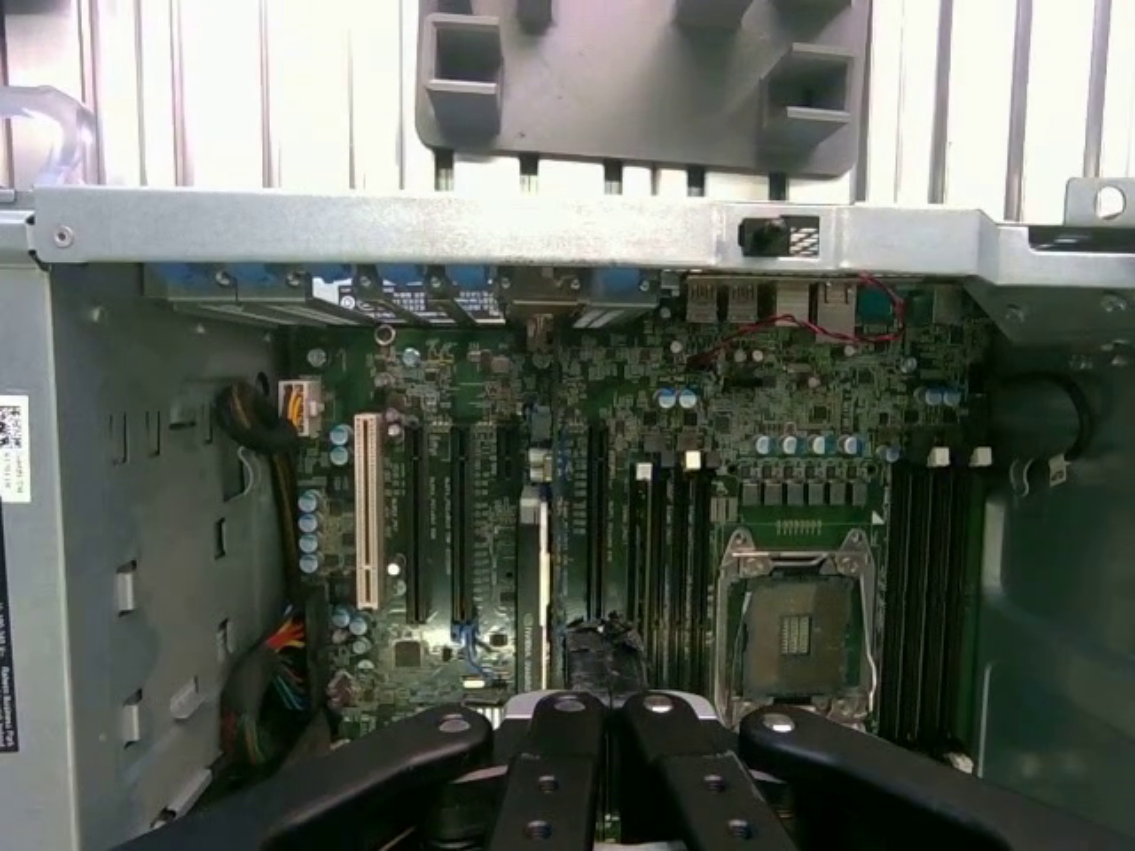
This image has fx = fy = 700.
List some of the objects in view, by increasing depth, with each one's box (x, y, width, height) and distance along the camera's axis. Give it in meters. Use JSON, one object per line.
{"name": "black cable bundle", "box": [215, 381, 85, 222], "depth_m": 0.249}
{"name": "black memory slot", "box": [403, 426, 28, 198], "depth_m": 0.314}
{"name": "black memory slot", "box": [450, 424, 25, 200], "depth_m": 0.316}
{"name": "green computer motherboard", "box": [291, 289, 699, 447], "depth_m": 0.317}
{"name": "black memory slot", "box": [587, 424, 21, 197], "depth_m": 0.318}
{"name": "black memory slot", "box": [626, 465, 23, 168], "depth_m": 0.320}
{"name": "black memory slot", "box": [644, 466, 28, 222], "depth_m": 0.324}
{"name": "black memory slot", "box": [663, 473, 30, 215], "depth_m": 0.324}
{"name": "black memory slot", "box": [685, 470, 28, 223], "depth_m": 0.325}
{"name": "black memory slot", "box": [880, 463, 35, 278], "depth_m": 0.326}
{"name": "black memory slot", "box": [919, 468, 37, 273], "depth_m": 0.326}
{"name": "black memory slot", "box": [942, 470, 33, 269], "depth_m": 0.328}

